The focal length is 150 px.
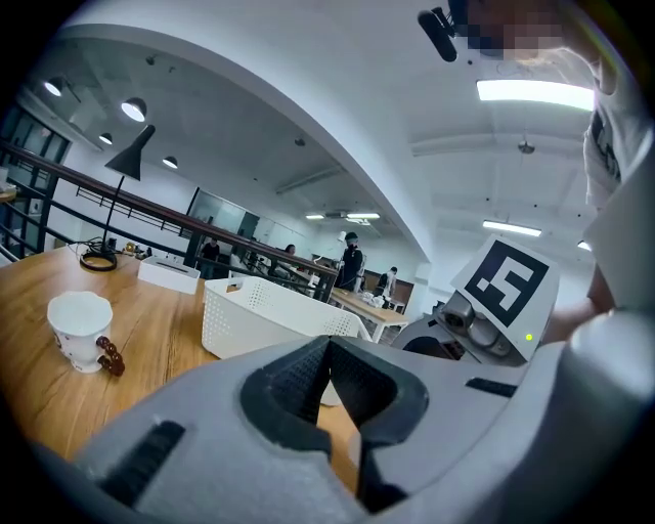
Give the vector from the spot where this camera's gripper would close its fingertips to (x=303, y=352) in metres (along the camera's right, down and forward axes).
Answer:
(-0.022, 0.000, -0.030)

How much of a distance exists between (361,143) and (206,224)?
5.628 ft

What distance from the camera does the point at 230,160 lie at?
149.09 inches

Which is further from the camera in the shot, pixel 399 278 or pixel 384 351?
pixel 399 278

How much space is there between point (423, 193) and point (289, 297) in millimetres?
3519

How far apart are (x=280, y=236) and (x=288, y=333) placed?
5.816 metres

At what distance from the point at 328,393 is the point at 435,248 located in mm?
4862

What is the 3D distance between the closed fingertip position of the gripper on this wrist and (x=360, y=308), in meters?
1.529

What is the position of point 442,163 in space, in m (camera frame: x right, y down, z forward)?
(2.070, -1.750, 2.100)

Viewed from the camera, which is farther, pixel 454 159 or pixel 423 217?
pixel 423 217

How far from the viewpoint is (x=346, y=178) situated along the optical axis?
3555 millimetres

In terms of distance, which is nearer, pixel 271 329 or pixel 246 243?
pixel 271 329

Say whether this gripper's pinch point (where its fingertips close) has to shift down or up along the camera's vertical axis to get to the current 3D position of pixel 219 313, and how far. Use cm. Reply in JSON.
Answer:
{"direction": "down", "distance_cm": 4.4}

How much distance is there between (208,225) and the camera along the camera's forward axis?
0.833m

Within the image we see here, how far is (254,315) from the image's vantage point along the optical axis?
0.773 ft

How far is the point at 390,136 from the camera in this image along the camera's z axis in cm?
179.7

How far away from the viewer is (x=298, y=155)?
3169 mm

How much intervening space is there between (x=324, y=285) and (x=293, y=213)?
470.2 centimetres

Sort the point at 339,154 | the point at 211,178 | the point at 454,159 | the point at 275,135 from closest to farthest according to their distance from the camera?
the point at 339,154, the point at 454,159, the point at 275,135, the point at 211,178

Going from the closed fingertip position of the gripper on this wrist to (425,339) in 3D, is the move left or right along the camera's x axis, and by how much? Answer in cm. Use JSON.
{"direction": "right", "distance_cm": 9.7}

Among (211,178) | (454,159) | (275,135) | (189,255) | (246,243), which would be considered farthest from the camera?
(211,178)

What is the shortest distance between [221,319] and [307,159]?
12.920 ft

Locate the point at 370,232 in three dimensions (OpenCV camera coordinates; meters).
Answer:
(1.594, -1.011, 5.434)

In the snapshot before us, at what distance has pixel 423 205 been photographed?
2.901 m

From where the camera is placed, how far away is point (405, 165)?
2.190 m

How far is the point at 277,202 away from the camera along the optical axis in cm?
541.0

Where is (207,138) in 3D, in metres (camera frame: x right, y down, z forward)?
(-3.184, -3.245, 2.802)
